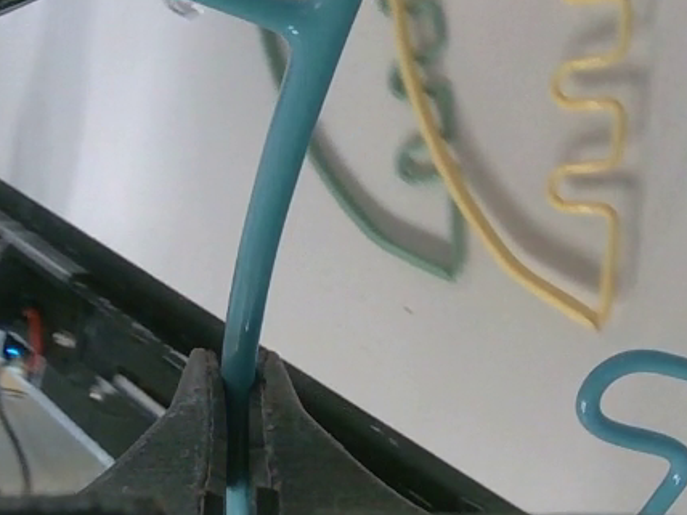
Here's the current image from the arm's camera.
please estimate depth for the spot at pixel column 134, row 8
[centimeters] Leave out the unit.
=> 51.1
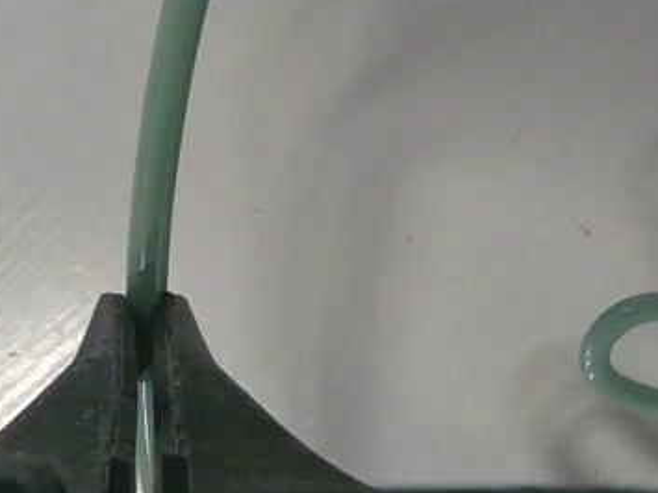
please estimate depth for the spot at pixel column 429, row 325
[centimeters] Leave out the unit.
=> 17.8
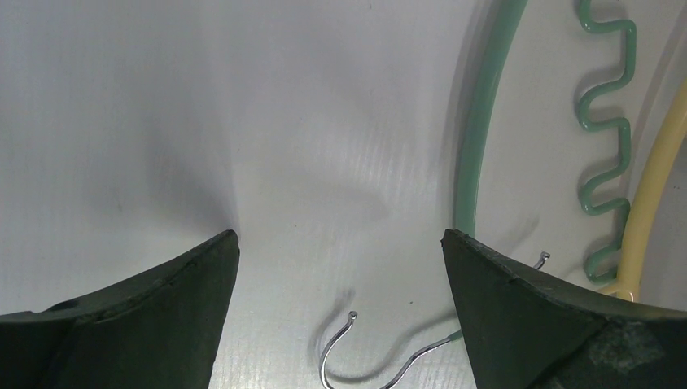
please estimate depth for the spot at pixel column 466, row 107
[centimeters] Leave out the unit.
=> 16.4
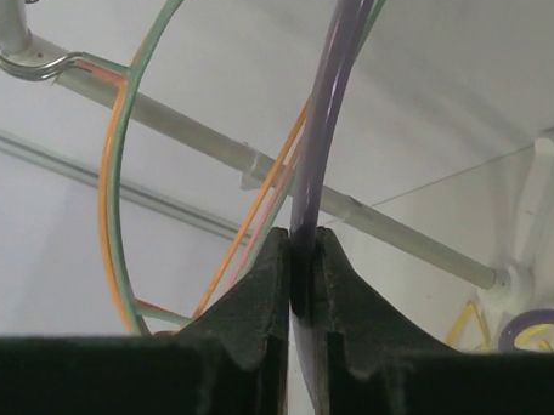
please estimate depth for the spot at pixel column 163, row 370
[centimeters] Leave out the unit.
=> 3.4
